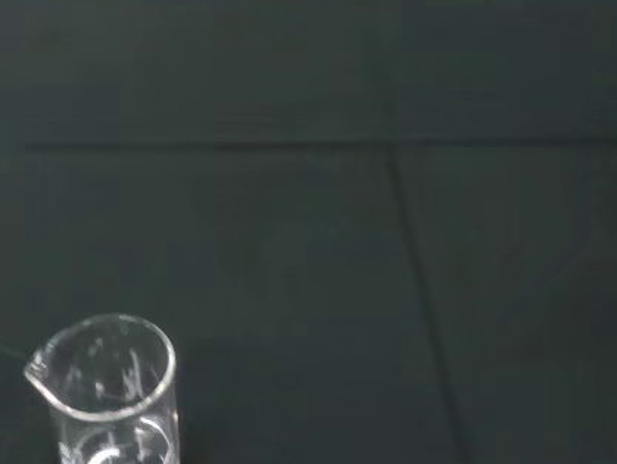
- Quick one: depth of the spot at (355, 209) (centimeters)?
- 70.3 centimeters
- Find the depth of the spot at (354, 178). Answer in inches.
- 28.8 inches
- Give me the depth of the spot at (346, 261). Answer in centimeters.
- 66.0 centimeters
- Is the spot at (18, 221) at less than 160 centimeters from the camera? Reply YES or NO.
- YES
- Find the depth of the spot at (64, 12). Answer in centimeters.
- 90.6 centimeters
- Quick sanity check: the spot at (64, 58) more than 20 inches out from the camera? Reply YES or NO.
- YES
